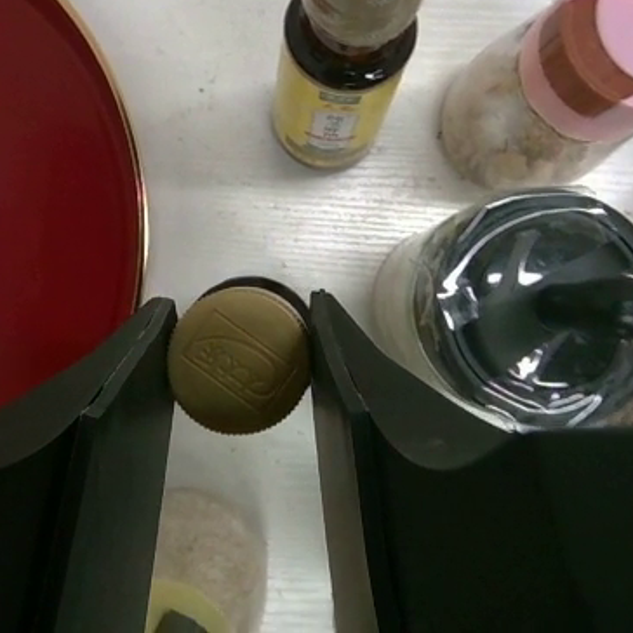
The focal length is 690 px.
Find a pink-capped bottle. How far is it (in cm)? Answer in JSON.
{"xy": [632, 44], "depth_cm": 18.4}
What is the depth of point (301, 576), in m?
0.270
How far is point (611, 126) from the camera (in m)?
0.197
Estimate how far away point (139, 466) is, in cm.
10.7
